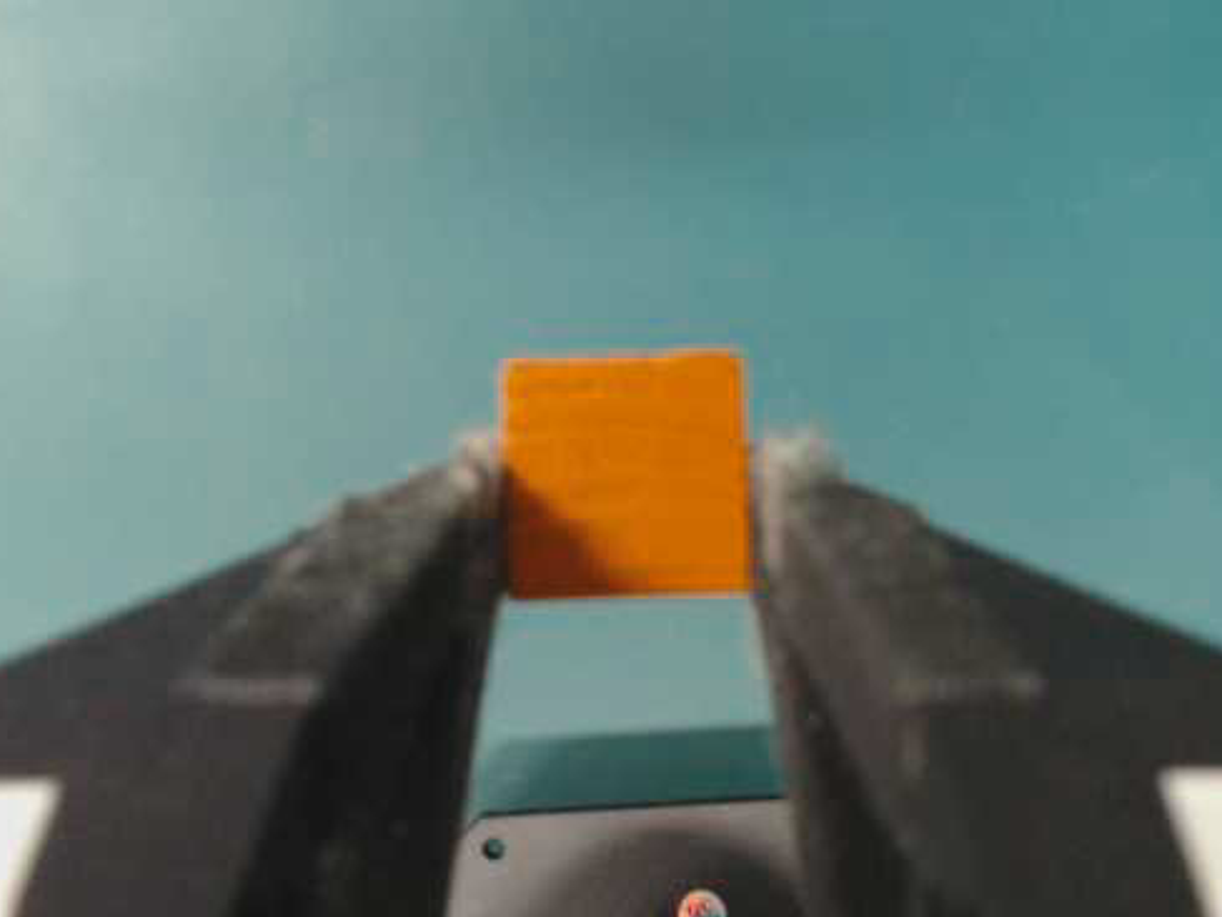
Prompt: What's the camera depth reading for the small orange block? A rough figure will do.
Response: Depth: 6 inches.

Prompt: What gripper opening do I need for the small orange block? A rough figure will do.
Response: Maybe 1 inch.

